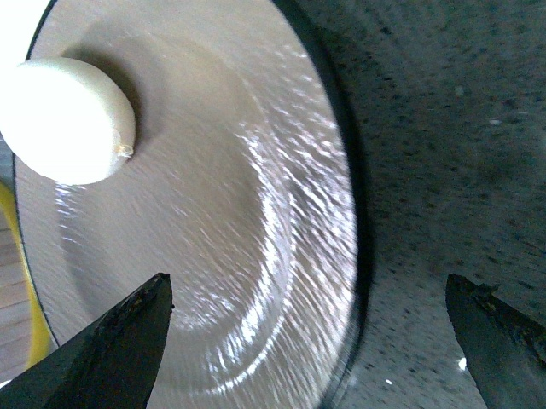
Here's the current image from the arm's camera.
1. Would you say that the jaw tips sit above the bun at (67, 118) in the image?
No.
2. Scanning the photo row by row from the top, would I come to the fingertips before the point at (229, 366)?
Yes.
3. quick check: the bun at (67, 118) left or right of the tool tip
Left, no doubt.
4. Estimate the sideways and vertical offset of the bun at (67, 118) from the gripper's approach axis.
It's 10 centimeters left and 3 centimeters up.
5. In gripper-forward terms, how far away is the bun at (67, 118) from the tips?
Close to 7 centimeters.
